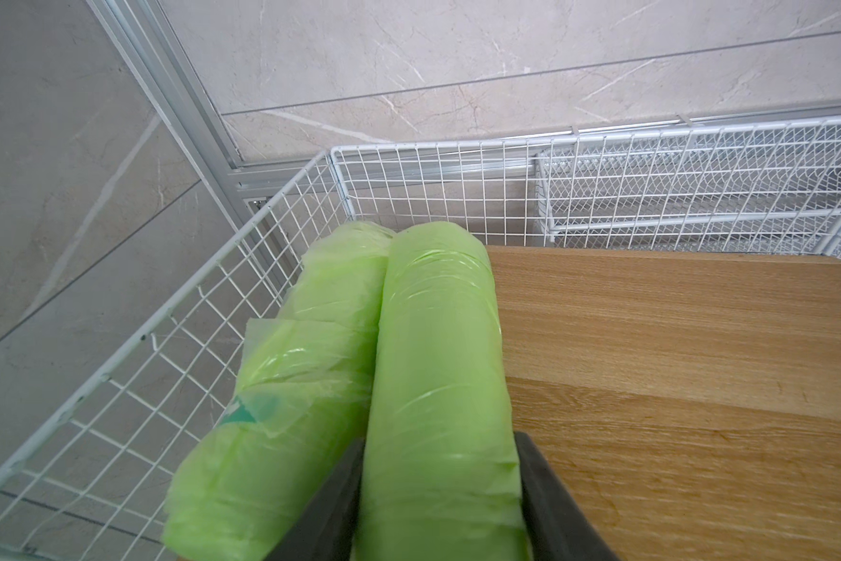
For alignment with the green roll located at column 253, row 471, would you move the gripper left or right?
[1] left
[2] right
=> [1]
